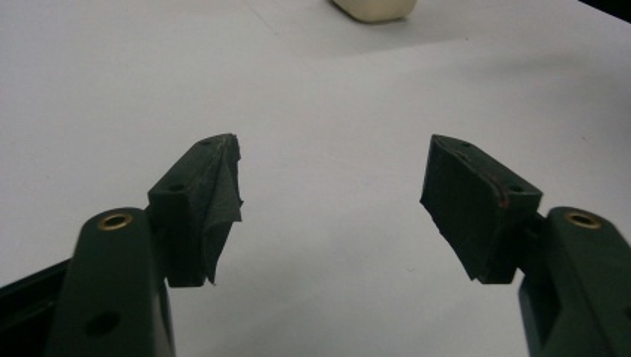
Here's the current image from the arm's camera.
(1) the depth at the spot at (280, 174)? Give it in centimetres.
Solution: Somewhere near 18 cm.
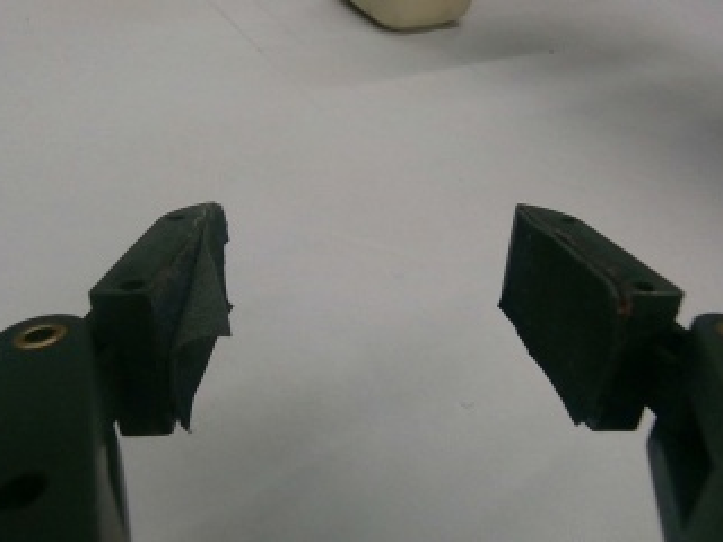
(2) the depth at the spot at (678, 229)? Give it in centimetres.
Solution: Somewhere near 24 cm.
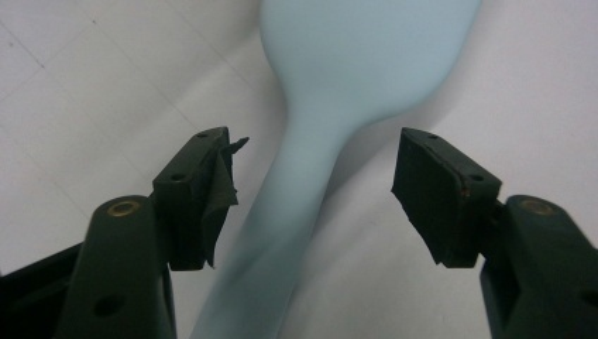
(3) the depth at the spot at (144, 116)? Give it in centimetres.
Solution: Somewhere near 13 cm.
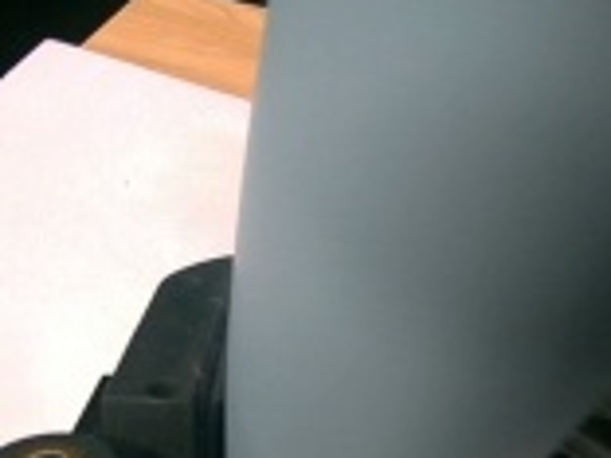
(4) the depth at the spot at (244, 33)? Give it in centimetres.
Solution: Somewhere near 60 cm.
